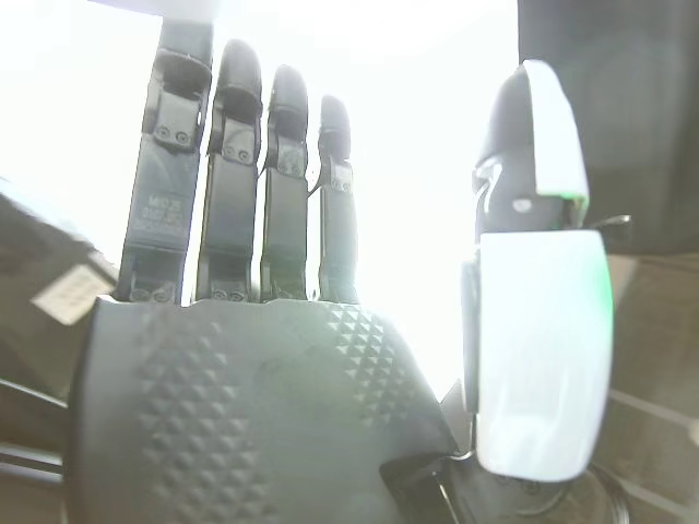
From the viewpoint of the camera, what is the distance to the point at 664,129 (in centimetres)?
70.0

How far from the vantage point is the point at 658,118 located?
27.00 inches
